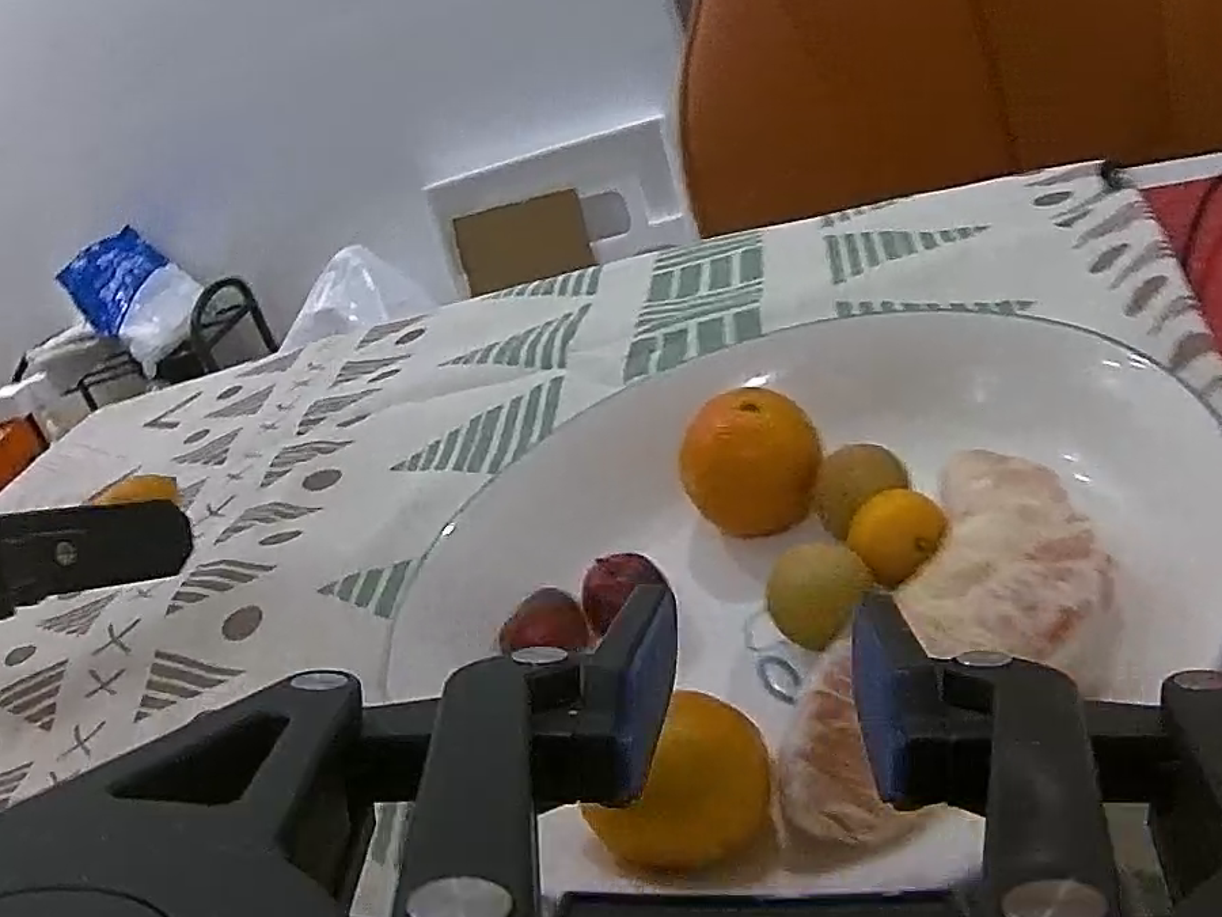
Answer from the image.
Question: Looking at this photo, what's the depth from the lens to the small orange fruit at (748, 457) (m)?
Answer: 0.276 metres.

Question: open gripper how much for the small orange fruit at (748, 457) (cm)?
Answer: 3.9 centimetres.

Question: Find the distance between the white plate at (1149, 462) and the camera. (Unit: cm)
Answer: 23.2 centimetres.

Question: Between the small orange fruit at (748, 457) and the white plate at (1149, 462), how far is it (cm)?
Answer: 10.6 centimetres.

